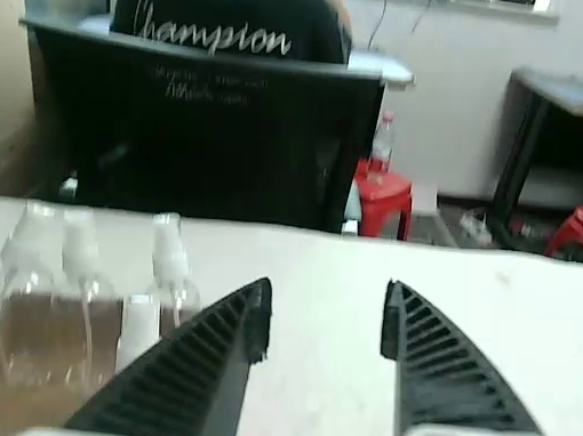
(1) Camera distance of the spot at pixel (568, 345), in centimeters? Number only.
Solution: 51.3
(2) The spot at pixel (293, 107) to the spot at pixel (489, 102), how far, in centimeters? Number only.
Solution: 171.3
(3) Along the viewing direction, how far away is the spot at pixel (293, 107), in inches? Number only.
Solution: 29.1
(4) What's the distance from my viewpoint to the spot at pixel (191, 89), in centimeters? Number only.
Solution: 73.5
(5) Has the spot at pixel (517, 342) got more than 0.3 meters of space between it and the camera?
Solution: Yes.
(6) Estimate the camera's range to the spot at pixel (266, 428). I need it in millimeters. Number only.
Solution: 384
